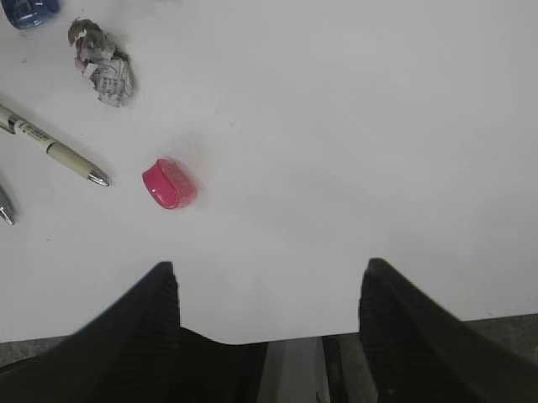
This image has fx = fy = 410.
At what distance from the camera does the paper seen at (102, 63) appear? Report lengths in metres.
Approximately 0.312 m.
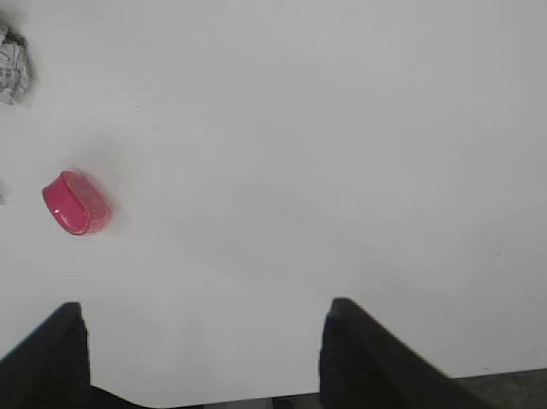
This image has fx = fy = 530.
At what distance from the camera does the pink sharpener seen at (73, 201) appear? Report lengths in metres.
Approximately 0.298 m.
